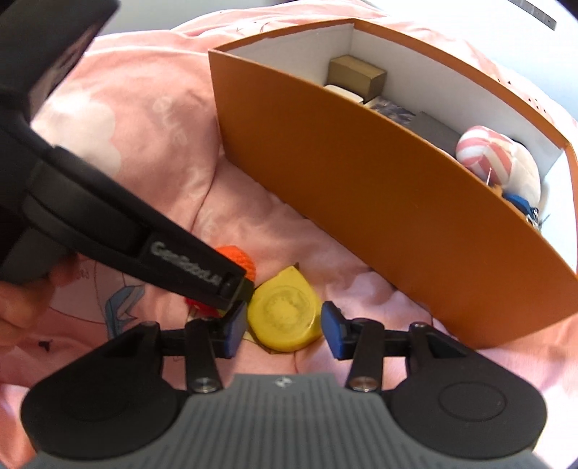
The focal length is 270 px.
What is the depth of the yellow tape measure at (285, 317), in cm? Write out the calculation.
Physical span ≈ 5.1 cm
Opposite edges: (262, 283), (306, 347)
Apparent span = √((306 − 262)² + (347 − 283)²) = 78 px
Depth = focal length × physical span ÷ apparent span = 270 × 5.1 ÷ 78 = 17.7 cm
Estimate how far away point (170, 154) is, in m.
0.193
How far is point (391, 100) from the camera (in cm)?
28.4
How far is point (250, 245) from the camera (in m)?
0.203
